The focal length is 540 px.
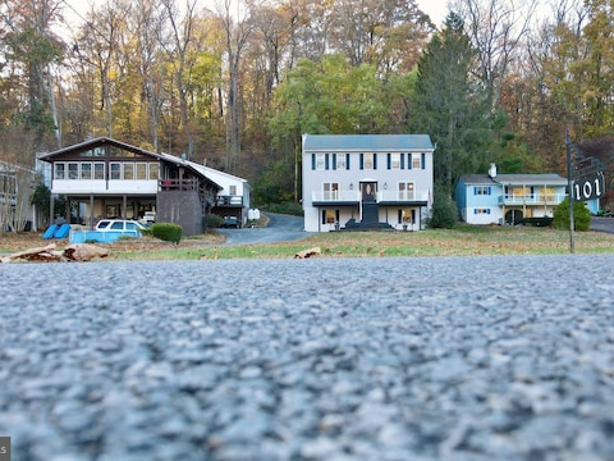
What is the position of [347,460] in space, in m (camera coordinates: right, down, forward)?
(0.11, 0.61, 1.42)

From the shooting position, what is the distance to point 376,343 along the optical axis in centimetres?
264

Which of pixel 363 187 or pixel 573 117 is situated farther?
pixel 573 117

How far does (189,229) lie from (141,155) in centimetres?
563

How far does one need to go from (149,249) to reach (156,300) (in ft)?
56.9

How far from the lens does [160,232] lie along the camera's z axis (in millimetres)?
25270

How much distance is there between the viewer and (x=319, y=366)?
226 cm

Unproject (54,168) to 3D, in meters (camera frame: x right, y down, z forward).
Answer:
(-14.81, -3.65, 32.69)

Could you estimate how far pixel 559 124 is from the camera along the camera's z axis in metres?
49.8

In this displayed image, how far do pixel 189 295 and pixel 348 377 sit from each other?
286 cm

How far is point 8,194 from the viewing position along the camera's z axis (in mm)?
29329

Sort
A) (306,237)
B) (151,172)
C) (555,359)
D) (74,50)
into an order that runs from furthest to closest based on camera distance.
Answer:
(74,50) → (151,172) → (306,237) → (555,359)

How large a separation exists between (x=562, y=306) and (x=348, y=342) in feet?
5.84

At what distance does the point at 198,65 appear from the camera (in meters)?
49.5

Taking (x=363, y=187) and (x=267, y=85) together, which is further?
(x=267, y=85)

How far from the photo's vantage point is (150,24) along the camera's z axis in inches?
1695

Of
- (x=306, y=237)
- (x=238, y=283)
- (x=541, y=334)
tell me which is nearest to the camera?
(x=541, y=334)

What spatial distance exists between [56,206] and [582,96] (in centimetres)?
4347

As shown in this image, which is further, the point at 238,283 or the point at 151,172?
the point at 151,172

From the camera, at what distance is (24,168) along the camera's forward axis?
1219 inches

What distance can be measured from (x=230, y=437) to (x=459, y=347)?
4.31ft

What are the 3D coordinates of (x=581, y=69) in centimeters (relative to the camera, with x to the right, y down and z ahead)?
(2448, -1434, 4620)

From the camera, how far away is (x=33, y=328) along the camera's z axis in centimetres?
316
